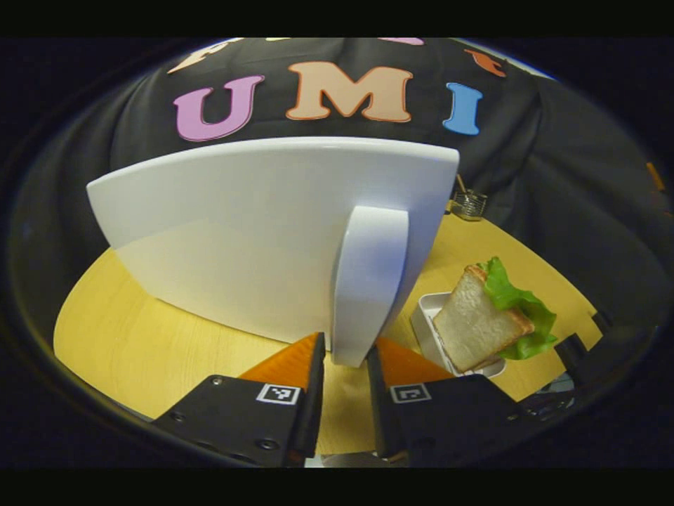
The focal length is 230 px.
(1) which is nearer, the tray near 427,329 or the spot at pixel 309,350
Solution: The spot at pixel 309,350.
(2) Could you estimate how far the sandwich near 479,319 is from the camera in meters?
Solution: 0.15 m.
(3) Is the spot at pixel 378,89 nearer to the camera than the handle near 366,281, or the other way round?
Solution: The handle near 366,281.
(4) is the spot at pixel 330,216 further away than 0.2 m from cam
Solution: No.
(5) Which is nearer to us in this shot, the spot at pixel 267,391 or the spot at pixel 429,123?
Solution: The spot at pixel 267,391.
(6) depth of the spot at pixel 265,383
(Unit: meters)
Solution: 0.07 m.
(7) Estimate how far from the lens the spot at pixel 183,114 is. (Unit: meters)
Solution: 0.45 m.
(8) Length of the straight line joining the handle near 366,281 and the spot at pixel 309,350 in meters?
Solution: 0.07 m.
